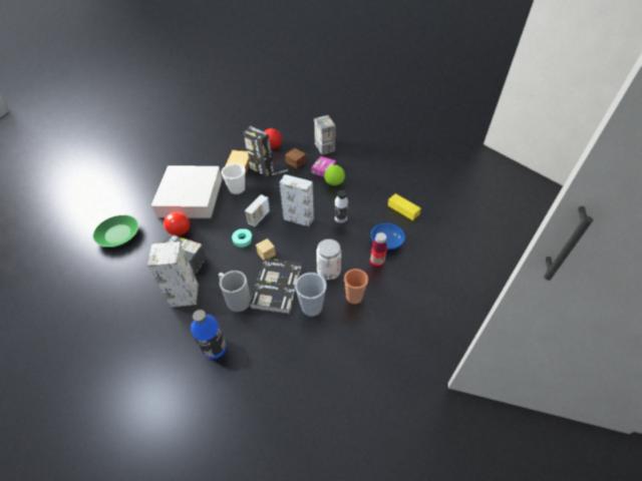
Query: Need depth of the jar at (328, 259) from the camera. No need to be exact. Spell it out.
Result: Four feet.
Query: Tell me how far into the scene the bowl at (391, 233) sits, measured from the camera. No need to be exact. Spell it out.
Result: Five feet.
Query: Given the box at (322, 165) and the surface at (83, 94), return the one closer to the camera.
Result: The box at (322, 165).
